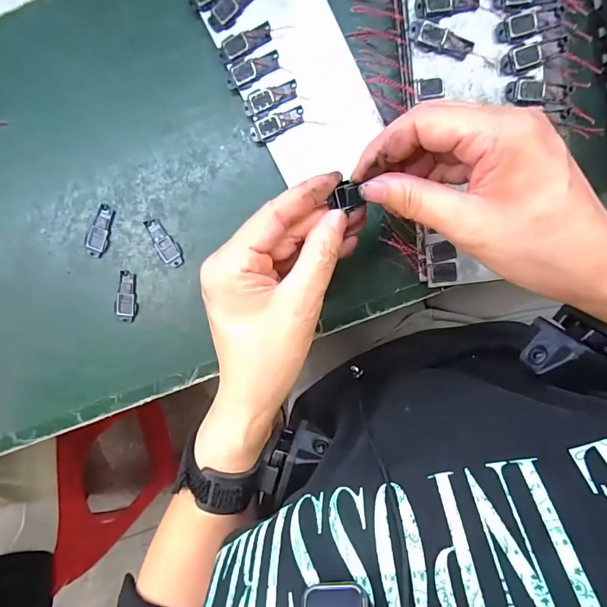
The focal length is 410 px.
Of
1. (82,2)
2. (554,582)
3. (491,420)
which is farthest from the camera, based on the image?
(82,2)

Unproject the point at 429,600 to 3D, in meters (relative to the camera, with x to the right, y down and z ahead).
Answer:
(0.049, 0.116, 0.161)

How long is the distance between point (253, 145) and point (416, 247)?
140 millimetres

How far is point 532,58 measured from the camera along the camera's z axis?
10.04 inches

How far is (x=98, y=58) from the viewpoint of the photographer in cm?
29.9

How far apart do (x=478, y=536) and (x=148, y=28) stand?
0.367 metres

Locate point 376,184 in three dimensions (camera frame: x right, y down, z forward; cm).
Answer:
(3.9, -6.3, 22.0)

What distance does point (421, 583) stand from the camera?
166 mm

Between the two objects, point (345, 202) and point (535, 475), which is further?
point (345, 202)

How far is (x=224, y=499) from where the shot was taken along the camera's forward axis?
251mm

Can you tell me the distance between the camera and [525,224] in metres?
0.182

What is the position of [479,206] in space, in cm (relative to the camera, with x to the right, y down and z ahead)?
(8.2, -4.5, 19.3)

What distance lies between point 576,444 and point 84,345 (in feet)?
1.089

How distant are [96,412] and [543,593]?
0.315 metres

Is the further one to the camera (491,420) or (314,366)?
(314,366)

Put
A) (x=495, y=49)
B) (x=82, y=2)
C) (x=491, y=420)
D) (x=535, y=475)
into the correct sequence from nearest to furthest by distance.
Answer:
(x=535, y=475), (x=491, y=420), (x=495, y=49), (x=82, y=2)

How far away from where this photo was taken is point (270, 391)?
0.736ft

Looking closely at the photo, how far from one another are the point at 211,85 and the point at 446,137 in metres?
0.188

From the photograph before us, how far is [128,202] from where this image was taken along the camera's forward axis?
0.311 m

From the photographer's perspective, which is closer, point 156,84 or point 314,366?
point 156,84

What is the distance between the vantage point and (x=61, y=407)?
33.2 cm

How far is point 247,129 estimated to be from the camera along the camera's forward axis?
301 mm

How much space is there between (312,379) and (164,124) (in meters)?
0.289
